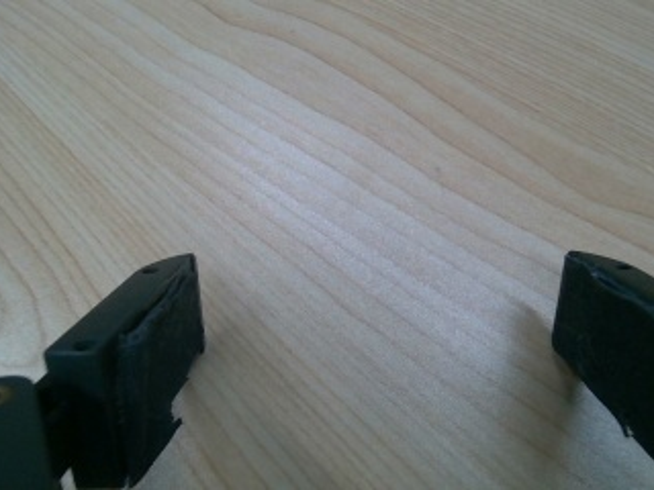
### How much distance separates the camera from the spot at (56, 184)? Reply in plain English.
That's 0.124 meters.

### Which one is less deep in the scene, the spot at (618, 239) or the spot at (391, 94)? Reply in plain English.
The spot at (618, 239) is closest.

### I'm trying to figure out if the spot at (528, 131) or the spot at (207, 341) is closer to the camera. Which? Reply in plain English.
the spot at (207, 341)

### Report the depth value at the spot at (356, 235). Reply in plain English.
I'd say 0.115 meters.

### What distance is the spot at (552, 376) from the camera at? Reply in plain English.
Close to 0.096 meters.

